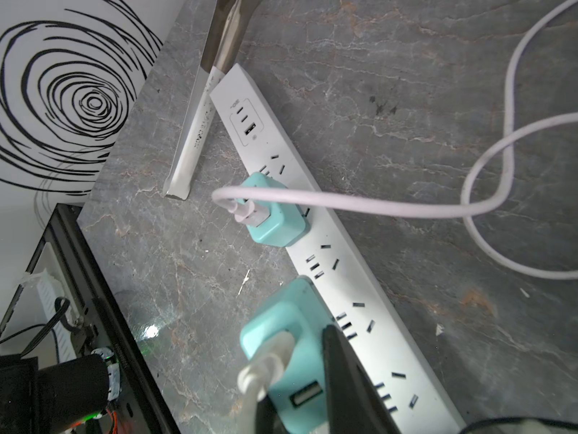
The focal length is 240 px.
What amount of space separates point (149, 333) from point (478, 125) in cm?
38.6

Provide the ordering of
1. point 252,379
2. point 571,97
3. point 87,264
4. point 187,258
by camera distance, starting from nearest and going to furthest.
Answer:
point 252,379 → point 571,97 → point 187,258 → point 87,264

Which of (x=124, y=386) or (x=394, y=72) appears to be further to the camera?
(x=124, y=386)

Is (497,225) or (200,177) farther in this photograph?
(200,177)

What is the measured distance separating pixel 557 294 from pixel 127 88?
59.3 cm

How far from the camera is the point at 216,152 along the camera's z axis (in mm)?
293

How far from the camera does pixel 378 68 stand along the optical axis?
0.227 meters

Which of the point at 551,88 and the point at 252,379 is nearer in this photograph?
the point at 252,379

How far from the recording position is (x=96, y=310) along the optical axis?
34.7cm

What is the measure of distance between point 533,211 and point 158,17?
1.794 ft

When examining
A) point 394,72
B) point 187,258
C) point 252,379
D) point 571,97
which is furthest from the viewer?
point 187,258

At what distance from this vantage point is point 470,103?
0.616ft

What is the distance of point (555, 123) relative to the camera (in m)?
0.158

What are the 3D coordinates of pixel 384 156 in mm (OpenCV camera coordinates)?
(84, -49, 209)

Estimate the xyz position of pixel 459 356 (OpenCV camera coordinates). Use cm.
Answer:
(11.8, 9.0, 16.5)

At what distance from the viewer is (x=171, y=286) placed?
0.953 ft

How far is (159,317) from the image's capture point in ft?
0.957

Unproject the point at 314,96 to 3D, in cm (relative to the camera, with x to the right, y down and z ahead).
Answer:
(2.7, -11.7, 25.1)

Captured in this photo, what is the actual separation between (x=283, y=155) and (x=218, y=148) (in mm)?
114

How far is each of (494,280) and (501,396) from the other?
68 millimetres

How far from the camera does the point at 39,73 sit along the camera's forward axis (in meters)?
0.357

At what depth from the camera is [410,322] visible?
179mm

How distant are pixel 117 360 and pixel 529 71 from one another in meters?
0.492
